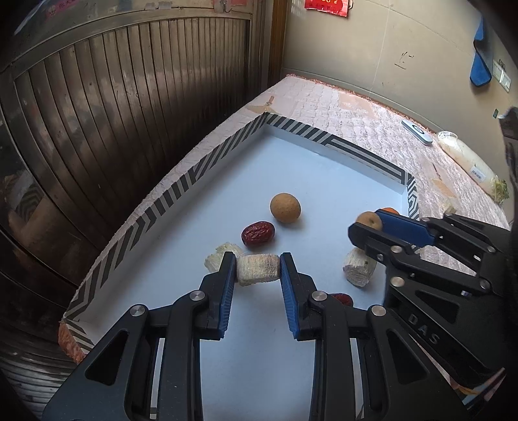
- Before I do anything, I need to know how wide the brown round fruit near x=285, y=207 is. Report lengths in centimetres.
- The brown round fruit near x=285, y=207 is roughly 2.7 cm across.
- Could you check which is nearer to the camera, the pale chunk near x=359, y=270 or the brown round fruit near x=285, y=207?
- Looking at the pale chunk near x=359, y=270 and the brown round fruit near x=285, y=207, the camera sits closer to the pale chunk.
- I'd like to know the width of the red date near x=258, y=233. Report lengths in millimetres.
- Width-wise, the red date near x=258, y=233 comes in at 20 mm.
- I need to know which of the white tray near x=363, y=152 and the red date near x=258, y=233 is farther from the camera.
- Of the white tray near x=363, y=152 and the red date near x=258, y=233, the one with the larger depth is the white tray.
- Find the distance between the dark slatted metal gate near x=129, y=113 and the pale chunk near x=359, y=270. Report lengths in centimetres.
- Straight-line distance, the dark slatted metal gate near x=129, y=113 to the pale chunk near x=359, y=270: 35.1 cm.
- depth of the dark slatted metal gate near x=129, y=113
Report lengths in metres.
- Along the camera's viewing axis, the dark slatted metal gate near x=129, y=113 is 0.234 m out.
